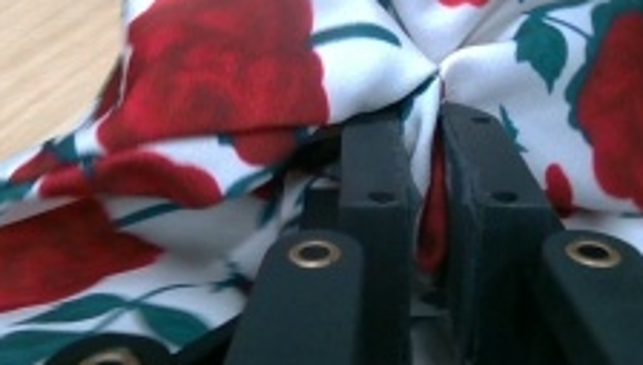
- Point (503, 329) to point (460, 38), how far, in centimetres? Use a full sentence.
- The estimated distance from point (460, 38) to point (503, 329) is 5.8 cm.
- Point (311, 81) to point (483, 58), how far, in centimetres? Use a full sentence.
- The direct distance between point (311, 81) and point (483, 58) works out to 3.5 cm.
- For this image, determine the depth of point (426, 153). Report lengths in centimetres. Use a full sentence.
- From the lens, point (426, 153) is about 9.9 cm away.
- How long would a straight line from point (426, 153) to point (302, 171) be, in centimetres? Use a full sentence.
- From point (426, 153) to point (302, 171) it is 2.1 cm.
